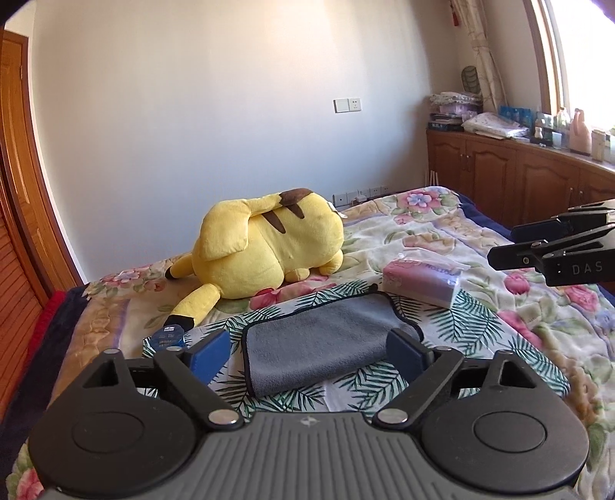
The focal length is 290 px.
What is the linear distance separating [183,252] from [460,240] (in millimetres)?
1527

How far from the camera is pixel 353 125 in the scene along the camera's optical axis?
1605mm

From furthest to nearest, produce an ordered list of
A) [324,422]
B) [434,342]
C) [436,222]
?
1. [436,222]
2. [434,342]
3. [324,422]

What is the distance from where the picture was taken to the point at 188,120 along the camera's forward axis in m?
1.334

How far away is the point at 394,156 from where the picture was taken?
1759mm

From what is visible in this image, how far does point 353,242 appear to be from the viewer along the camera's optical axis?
855mm

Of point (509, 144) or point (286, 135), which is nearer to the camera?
point (509, 144)

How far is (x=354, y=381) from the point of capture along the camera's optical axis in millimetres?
408

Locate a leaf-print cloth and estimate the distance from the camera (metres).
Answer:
[461, 327], 0.467 metres

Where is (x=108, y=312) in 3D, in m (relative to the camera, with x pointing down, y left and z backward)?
(0.125, 0.547, -0.624)

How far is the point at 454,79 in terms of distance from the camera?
1.582 metres

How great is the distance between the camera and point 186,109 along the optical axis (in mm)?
1302

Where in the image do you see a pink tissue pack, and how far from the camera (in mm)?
(423,283), 528 mm

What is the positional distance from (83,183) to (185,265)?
4.018 feet

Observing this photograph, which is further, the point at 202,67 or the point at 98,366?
the point at 202,67

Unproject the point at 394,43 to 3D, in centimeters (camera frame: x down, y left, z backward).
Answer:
(-147.1, -55.3, -140.2)

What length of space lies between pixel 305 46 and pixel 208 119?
71.9 cm

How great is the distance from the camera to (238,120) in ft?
4.663

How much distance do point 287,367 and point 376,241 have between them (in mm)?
536

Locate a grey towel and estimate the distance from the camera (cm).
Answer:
(319, 339), 48.8 cm

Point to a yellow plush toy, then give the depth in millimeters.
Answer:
(269, 246), 671 millimeters
